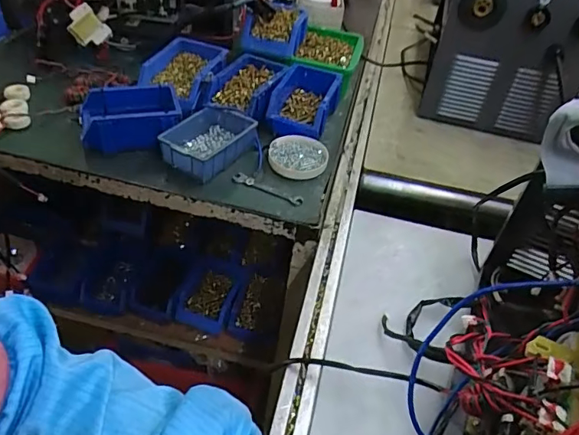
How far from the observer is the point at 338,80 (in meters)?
0.95

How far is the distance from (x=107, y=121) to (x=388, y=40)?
2.906 ft

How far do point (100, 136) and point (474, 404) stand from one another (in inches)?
26.10

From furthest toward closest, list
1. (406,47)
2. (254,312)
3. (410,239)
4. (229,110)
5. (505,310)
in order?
1. (406,47)
2. (254,312)
3. (229,110)
4. (410,239)
5. (505,310)

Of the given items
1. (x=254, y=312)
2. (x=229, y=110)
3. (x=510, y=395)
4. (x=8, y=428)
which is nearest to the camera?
(x=8, y=428)

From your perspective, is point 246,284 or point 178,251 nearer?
point 246,284

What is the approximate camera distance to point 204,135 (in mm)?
869

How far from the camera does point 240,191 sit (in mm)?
786

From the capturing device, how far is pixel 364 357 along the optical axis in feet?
1.99

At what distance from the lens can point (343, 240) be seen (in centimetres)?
77.2

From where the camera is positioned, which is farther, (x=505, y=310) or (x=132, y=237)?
(x=132, y=237)

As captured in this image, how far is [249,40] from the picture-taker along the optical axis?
104.7cm

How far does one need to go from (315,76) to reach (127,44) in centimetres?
44.8

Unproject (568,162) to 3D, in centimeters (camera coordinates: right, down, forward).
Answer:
(27.2, -5.3, 47.4)

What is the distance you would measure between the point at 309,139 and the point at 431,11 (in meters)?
1.01

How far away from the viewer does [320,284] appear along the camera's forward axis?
70.0cm

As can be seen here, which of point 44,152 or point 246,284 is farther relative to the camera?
point 246,284

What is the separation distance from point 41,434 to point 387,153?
2.592ft

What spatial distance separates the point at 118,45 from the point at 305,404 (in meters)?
0.90

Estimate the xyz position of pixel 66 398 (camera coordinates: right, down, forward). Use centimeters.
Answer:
(-12.9, 10.5, 28.1)

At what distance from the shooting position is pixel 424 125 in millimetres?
1043

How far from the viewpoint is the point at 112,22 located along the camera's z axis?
3.905 feet

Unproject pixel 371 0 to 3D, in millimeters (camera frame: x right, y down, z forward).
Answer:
(272, -719, 1609)
